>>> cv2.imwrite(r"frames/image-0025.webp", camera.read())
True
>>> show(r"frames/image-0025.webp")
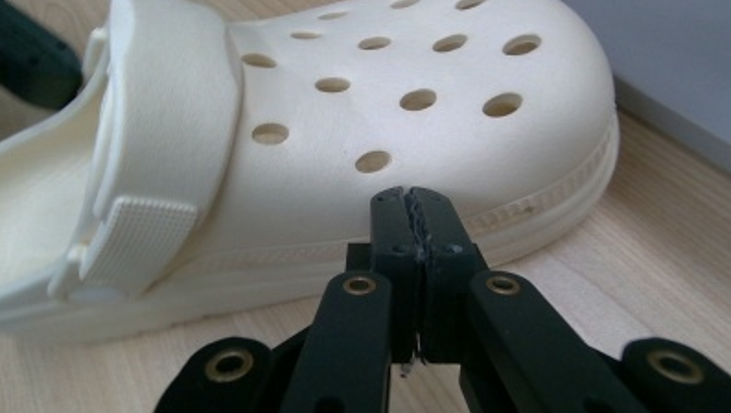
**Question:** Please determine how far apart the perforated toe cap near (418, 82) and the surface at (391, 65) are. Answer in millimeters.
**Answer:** 14

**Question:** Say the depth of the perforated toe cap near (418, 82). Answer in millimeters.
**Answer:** 121

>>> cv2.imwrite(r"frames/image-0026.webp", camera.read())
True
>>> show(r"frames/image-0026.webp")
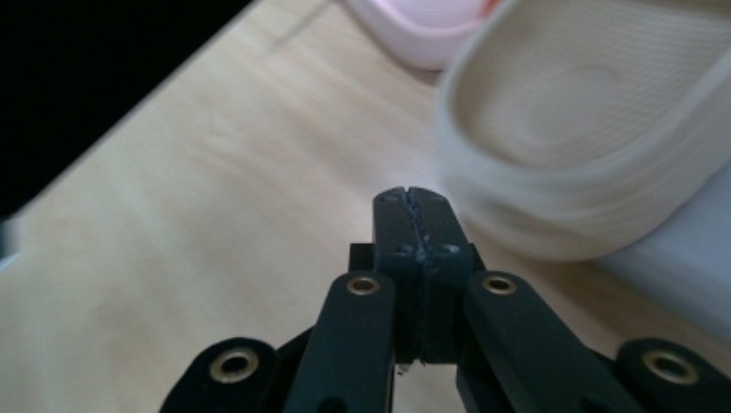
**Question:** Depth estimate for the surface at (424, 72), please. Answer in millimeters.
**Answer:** 229

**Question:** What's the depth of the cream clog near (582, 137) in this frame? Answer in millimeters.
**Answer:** 128

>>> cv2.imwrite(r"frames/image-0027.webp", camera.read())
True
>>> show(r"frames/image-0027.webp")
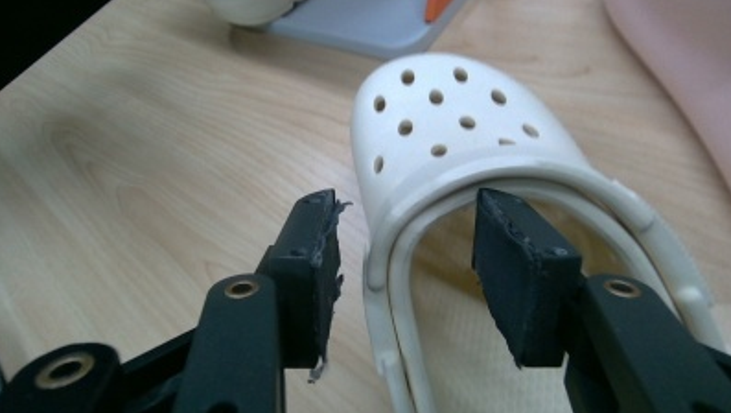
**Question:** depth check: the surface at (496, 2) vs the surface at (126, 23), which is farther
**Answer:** surface at (126, 23)

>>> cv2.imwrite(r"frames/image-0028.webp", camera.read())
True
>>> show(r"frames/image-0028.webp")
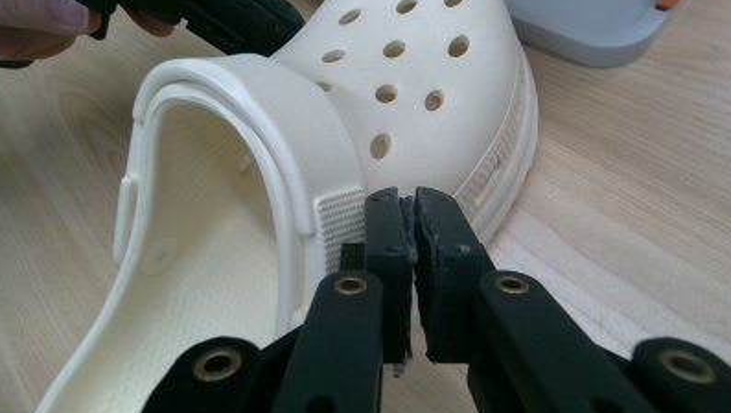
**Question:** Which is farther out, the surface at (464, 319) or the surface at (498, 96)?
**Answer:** surface at (498, 96)

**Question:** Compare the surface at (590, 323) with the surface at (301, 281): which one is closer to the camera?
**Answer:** surface at (301, 281)

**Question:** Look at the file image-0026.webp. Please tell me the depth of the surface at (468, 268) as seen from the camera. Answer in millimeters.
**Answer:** 79

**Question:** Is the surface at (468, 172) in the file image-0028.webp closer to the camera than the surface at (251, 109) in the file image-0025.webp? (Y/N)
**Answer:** N

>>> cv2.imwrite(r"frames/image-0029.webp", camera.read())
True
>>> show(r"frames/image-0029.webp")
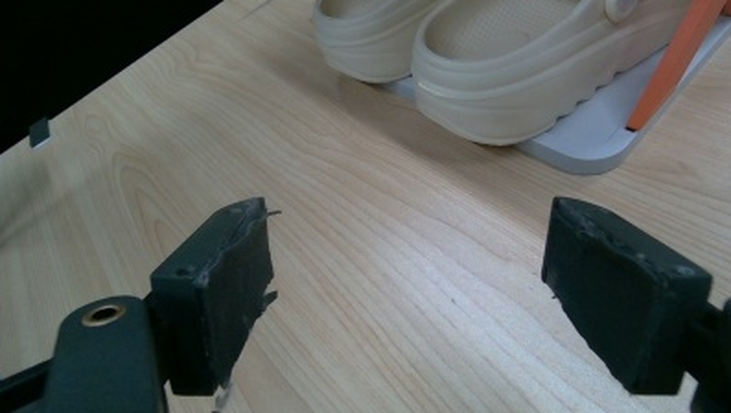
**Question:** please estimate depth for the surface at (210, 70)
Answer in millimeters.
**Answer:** 398

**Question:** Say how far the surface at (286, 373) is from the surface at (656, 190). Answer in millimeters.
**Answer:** 205

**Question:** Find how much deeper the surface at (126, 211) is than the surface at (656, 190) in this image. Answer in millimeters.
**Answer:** 117

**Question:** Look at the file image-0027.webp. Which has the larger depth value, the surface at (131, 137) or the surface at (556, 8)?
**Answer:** surface at (131, 137)

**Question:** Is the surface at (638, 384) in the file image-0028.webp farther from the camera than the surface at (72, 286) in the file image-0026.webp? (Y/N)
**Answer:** N

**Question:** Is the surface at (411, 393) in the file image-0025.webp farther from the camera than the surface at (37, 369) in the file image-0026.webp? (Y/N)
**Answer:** N

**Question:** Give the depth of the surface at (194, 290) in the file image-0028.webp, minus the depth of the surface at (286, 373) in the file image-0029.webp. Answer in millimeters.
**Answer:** -34

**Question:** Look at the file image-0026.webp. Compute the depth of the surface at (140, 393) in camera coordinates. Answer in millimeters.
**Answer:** 197

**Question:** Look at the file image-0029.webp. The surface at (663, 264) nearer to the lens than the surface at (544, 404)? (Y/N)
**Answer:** Y

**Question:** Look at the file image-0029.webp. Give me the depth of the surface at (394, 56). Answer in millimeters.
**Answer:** 266

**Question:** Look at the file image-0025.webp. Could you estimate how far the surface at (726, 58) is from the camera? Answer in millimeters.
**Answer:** 146

